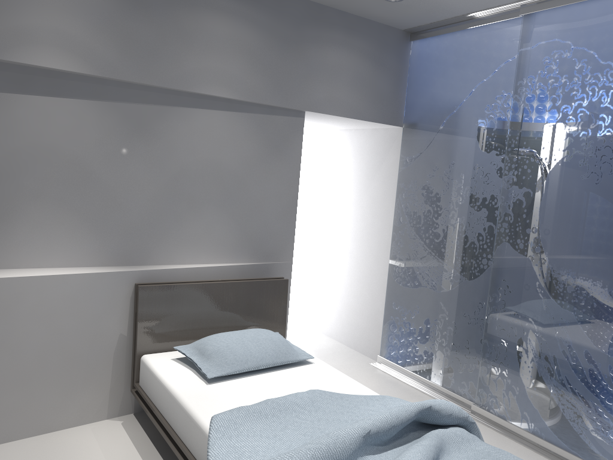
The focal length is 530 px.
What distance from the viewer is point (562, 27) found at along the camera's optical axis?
317 cm

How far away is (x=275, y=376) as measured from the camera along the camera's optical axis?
2.95 metres

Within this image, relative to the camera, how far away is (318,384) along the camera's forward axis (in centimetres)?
290

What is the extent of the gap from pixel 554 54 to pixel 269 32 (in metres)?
1.79

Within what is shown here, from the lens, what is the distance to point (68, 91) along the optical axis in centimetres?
296

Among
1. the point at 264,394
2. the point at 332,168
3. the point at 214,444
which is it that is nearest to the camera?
the point at 214,444

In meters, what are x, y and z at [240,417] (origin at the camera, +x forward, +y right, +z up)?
(2.28, -0.28, -0.80)

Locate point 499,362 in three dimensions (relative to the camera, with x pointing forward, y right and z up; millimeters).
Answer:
(3504, 1274, -875)

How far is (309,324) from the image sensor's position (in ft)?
17.9

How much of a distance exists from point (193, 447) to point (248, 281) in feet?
4.19

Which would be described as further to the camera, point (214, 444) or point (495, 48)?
point (495, 48)

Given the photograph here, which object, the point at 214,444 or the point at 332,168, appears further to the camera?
the point at 332,168

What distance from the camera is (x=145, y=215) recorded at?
3.29m

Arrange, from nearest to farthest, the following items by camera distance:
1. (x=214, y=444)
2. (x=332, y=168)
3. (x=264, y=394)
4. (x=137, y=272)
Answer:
(x=214, y=444) < (x=264, y=394) < (x=137, y=272) < (x=332, y=168)

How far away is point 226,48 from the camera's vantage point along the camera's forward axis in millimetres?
3377

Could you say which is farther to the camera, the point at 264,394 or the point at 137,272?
the point at 137,272

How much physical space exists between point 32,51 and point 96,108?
43 centimetres

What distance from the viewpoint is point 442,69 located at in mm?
3981

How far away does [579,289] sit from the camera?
3.07 m

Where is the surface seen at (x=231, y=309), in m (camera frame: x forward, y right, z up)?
(3.45, -0.49, -0.52)

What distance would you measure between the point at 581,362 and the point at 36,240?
3.17 metres

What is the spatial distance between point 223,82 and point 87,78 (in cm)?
82

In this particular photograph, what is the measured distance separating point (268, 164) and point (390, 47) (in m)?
1.41
